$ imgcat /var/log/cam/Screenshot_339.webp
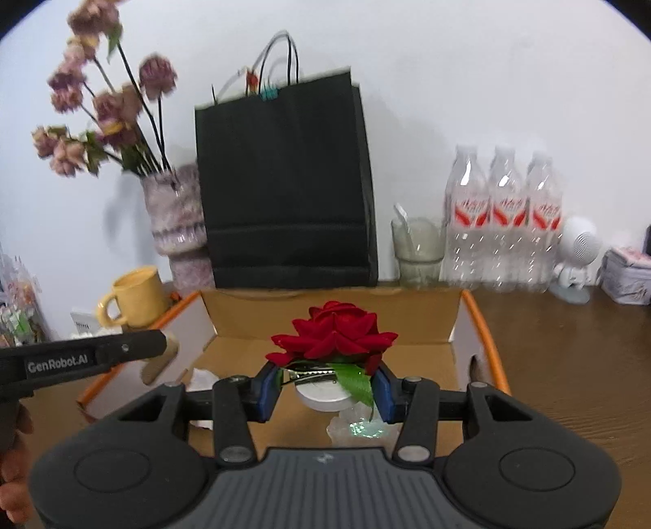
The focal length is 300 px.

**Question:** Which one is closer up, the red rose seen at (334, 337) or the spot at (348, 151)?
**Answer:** The red rose seen at (334, 337) is nearer the lens.

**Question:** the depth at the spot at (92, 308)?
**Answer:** Looks like 86.7 cm.

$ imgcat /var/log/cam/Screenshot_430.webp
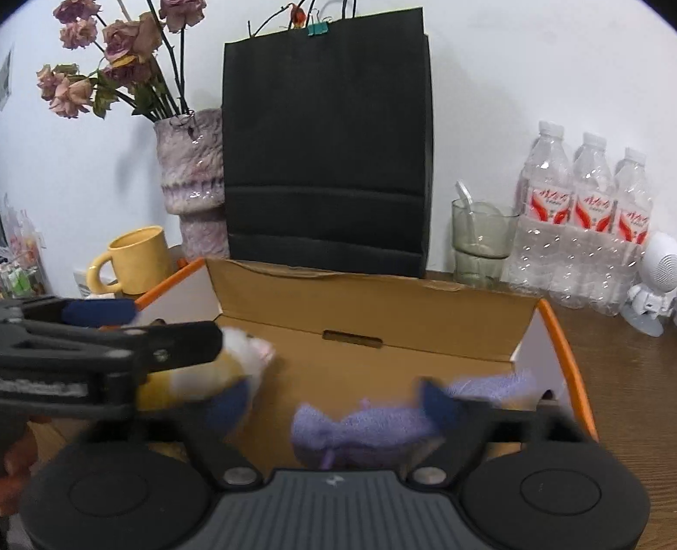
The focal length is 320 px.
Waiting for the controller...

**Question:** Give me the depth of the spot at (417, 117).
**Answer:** Roughly 27.7 cm.

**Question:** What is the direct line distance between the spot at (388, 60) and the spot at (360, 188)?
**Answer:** Looks like 14.2 cm.

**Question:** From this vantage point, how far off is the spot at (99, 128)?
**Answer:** About 60.5 cm.

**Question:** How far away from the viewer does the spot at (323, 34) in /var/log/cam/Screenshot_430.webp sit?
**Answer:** Estimated at 28.3 cm.

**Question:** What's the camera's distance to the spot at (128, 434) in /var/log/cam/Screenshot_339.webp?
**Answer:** 5.4 cm.

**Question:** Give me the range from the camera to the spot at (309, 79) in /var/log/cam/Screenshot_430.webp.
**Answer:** Close to 30.9 cm.

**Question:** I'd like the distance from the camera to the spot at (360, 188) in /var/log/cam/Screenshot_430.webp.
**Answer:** I'd estimate 33.4 cm.

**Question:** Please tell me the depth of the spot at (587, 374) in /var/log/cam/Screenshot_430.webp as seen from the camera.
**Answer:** Approximately 23.9 cm.

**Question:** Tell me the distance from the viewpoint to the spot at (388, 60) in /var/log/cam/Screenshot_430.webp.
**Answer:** About 26.5 cm from the camera.

